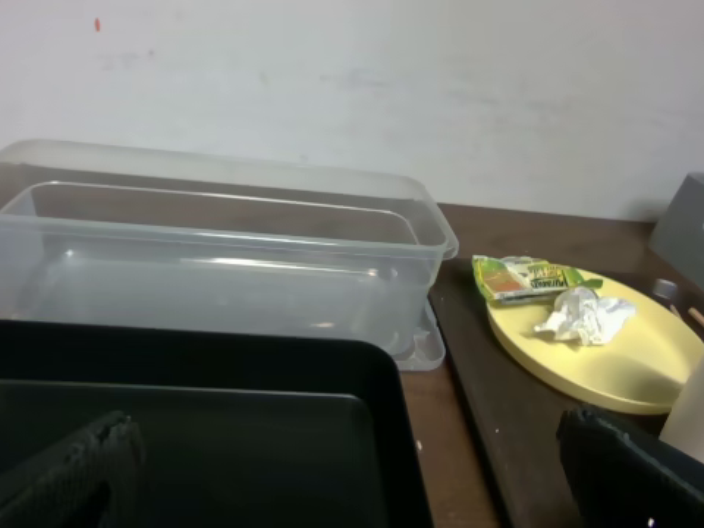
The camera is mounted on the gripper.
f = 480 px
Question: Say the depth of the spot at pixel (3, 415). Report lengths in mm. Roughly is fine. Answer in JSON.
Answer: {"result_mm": 271}

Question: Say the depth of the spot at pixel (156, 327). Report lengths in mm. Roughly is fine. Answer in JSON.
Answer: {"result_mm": 293}

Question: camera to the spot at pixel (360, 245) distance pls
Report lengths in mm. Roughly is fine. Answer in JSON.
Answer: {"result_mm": 295}

